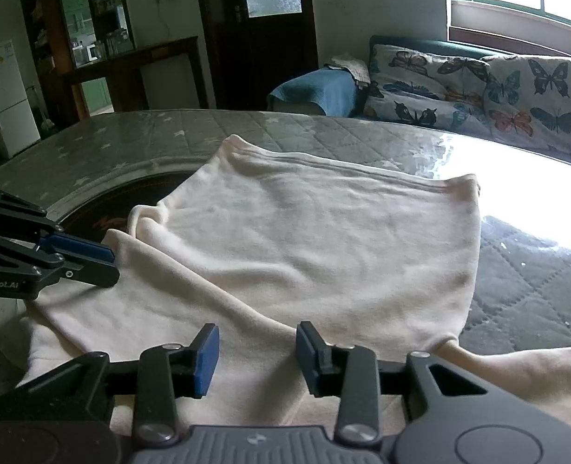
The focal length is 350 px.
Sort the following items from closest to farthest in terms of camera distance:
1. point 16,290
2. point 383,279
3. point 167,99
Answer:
point 16,290 < point 383,279 < point 167,99

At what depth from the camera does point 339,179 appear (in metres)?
0.32

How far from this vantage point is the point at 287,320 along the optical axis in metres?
0.19

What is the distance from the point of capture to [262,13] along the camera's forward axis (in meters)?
2.21

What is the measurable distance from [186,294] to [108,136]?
498 mm

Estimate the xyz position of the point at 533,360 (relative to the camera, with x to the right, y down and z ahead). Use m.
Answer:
(0.131, 0.063, 0.135)

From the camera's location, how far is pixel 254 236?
0.27 meters

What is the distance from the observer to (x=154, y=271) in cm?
22.2

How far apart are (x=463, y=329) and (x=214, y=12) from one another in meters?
2.57

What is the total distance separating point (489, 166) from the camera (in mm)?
343

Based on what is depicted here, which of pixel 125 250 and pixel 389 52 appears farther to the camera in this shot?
pixel 389 52

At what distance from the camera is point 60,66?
3.23 metres

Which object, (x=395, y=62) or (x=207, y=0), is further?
(x=207, y=0)

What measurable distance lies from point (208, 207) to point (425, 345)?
0.732ft

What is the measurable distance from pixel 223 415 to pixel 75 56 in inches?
195.26

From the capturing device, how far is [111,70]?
5.896 ft

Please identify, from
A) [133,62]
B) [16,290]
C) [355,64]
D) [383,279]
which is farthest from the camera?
[133,62]

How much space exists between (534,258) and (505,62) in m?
1.52

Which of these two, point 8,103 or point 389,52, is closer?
point 389,52

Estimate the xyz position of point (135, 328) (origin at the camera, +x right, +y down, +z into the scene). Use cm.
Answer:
(-8.9, 5.7, 18.5)

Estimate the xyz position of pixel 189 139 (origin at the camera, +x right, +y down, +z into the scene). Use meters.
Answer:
(-0.137, -0.136, 0.476)

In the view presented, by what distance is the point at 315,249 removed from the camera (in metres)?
0.24

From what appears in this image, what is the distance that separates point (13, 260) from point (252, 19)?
8.220 ft
